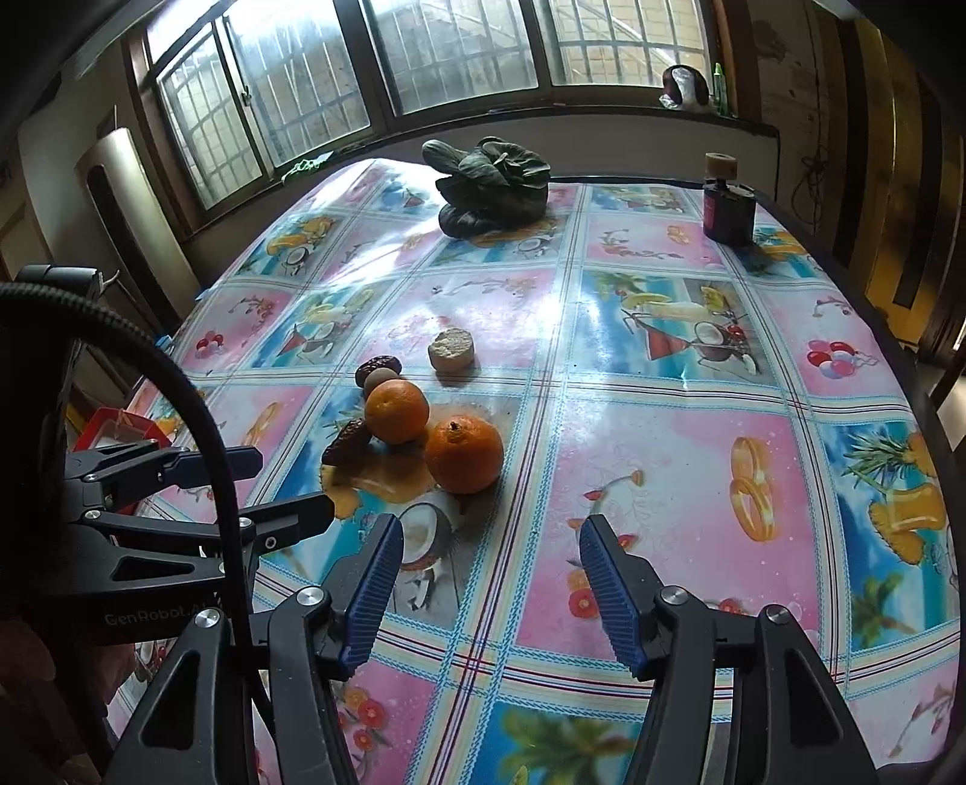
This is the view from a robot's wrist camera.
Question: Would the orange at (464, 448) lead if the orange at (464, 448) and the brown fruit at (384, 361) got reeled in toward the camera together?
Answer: yes

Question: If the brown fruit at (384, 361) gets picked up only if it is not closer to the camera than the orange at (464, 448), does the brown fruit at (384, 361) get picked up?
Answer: yes

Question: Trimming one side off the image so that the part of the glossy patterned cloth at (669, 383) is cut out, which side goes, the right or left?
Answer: right

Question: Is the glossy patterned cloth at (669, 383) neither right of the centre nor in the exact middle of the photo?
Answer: no

